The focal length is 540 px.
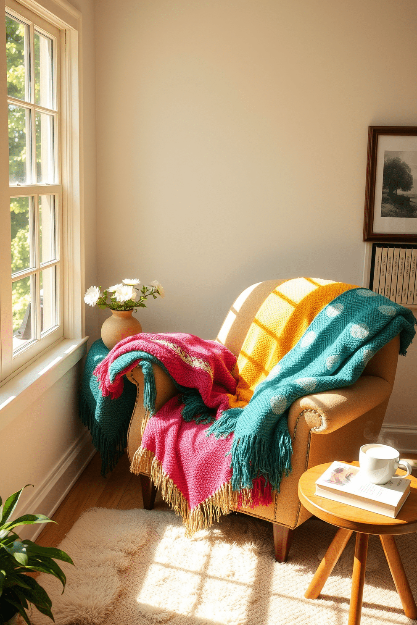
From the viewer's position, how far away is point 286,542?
1.97 meters

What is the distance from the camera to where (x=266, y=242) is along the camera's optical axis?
2.90 meters

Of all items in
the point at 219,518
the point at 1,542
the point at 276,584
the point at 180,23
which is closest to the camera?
the point at 1,542

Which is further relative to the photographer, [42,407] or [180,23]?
[180,23]

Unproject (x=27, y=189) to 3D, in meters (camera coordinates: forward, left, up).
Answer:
(2.11, 0.71, 0.48)

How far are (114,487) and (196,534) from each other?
53 cm

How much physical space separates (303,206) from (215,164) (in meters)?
0.52

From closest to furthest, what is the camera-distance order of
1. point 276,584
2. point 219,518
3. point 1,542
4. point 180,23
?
point 1,542
point 276,584
point 219,518
point 180,23

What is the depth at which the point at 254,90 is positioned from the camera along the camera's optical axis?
2771 millimetres

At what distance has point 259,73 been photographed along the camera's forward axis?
108 inches

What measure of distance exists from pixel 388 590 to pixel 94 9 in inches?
116

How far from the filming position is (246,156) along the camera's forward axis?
9.31ft

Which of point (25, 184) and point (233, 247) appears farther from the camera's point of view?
point (233, 247)

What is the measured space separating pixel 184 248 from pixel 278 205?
0.56 metres

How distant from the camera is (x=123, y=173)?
9.54 feet

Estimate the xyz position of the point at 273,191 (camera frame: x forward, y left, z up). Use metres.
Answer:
(2.86, -0.35, 0.64)

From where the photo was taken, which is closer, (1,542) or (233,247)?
(1,542)

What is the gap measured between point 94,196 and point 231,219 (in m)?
0.75

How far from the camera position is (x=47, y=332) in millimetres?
2424

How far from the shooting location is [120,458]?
264 centimetres

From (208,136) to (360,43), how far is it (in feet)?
2.90

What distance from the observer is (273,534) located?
2.09 m

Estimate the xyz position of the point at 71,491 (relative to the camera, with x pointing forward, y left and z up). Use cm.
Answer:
(246, 63, -82)
